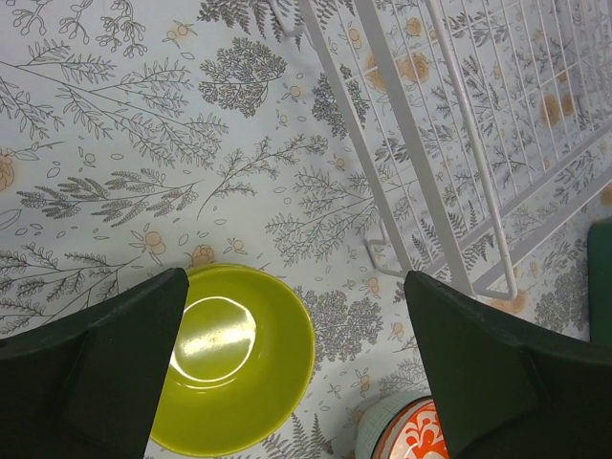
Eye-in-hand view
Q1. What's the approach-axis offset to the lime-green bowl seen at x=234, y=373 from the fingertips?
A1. 12 millimeters along the approach axis.

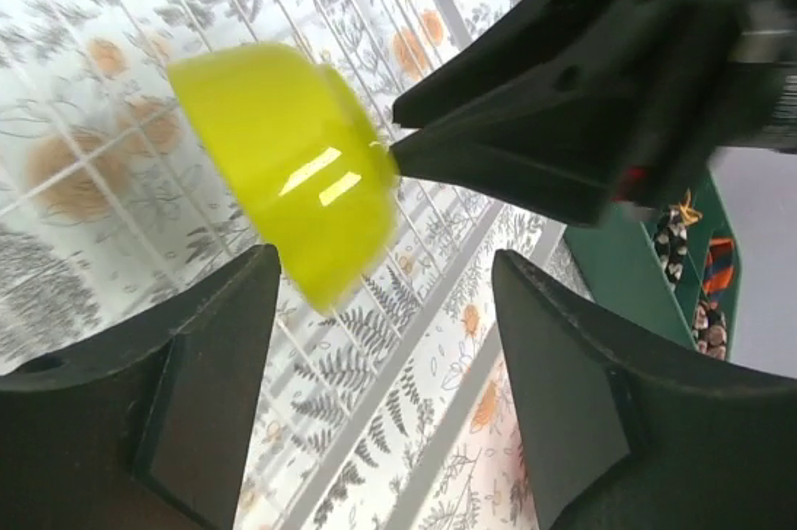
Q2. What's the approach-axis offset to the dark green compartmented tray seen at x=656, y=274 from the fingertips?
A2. 193 millimeters along the approach axis.

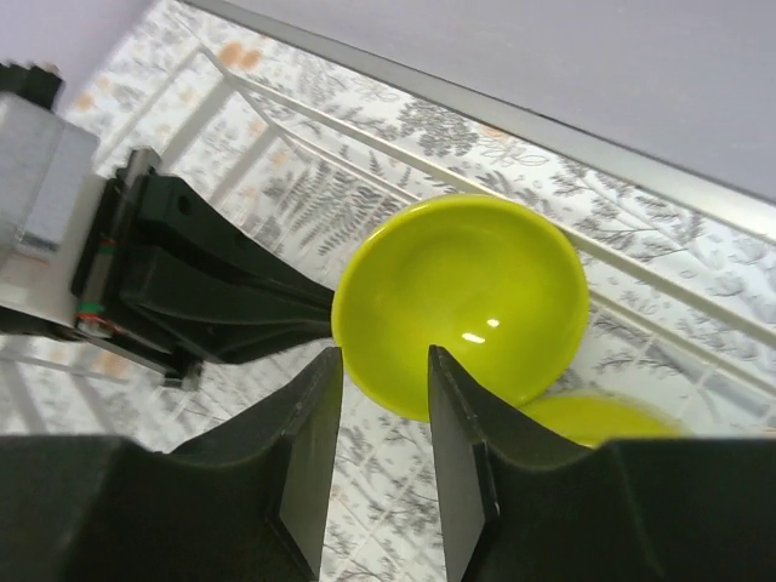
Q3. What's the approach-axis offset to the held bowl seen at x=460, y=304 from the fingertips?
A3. 70 millimeters along the approach axis.

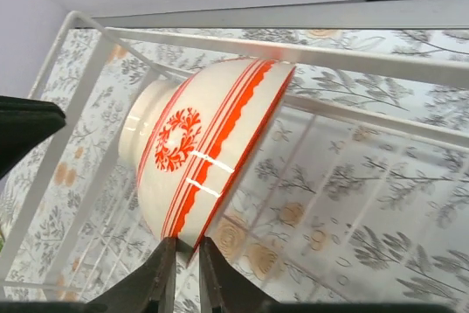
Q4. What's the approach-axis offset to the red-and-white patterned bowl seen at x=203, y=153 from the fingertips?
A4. 23 millimeters along the approach axis.

